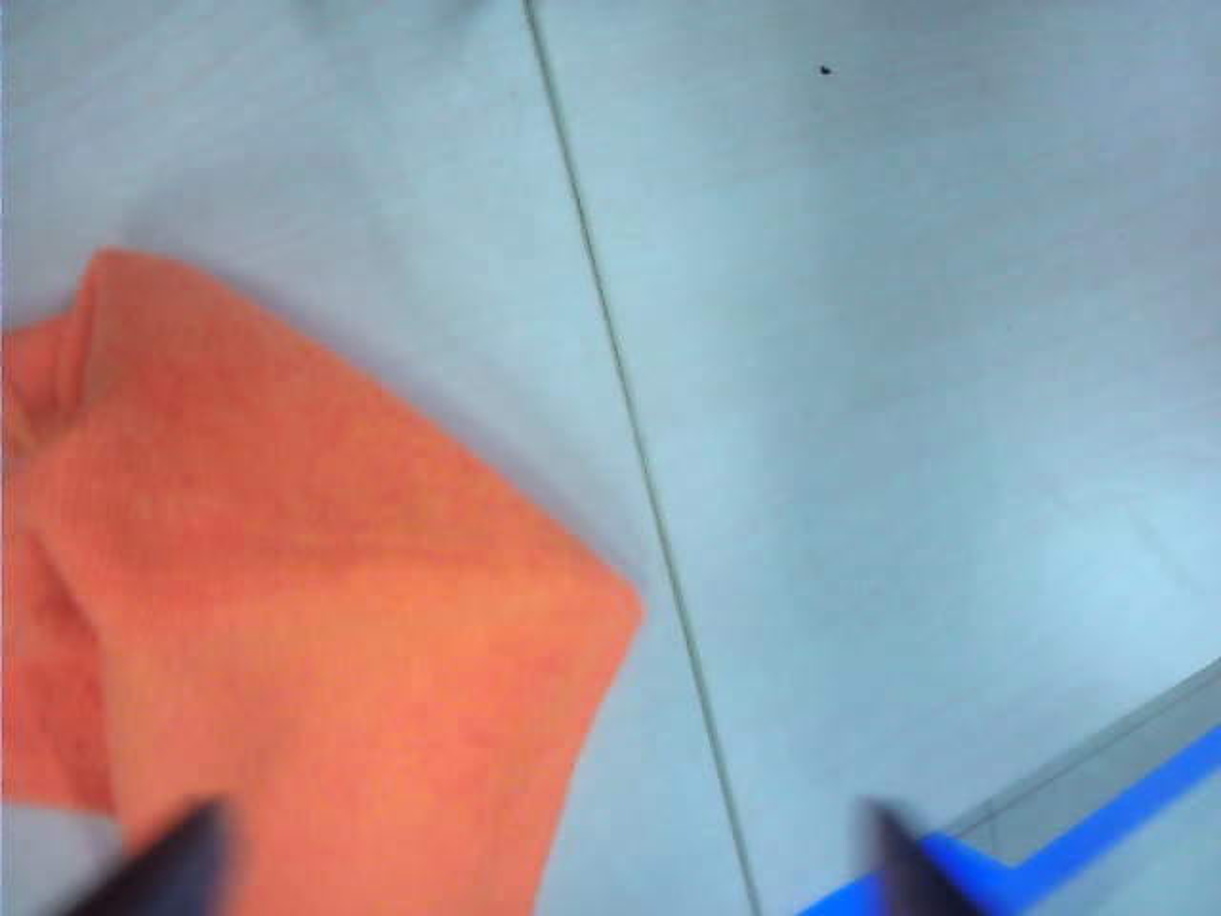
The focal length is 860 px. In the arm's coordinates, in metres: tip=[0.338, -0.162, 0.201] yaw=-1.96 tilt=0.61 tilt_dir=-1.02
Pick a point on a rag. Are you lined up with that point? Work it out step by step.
Rag: pixel (289, 632)
Spot straight below the gripper: (374, 578)
Offset right in the picture ~ -0.022 m
Offset up in the picture ~ -0.013 m
Picture right, in the arm's axes = (cos(yaw), sin(yaw)) = (cos(-1.96), sin(-1.96)) = (-0.379, -0.925)
Picture up, in the arm's axes = (-sin(yaw), cos(yaw)) = (0.925, -0.379)
Move = offset right * picture right + offset up * picture up = -0.022 * (-0.379, -0.925) + (-0.013) * (0.925, -0.379) = (-0.004, 0.025) m
Target = tip + move = (0.338, -0.162) + (-0.004, 0.025) = (0.334, -0.137) m
Length of the move = sqrt((-0.004)**2 + 0.025**2) = 0.025 m
Lined up (within 0.02 m)? 0.025 >= 0.02, so no
